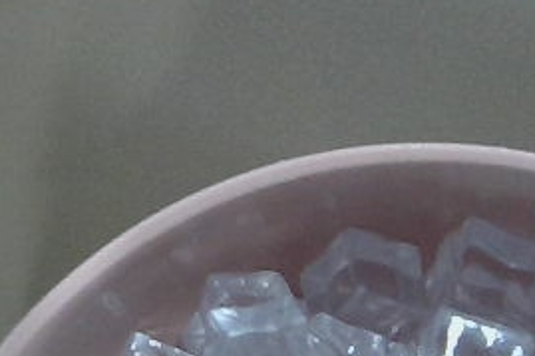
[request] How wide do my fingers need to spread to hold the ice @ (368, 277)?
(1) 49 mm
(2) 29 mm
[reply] 2
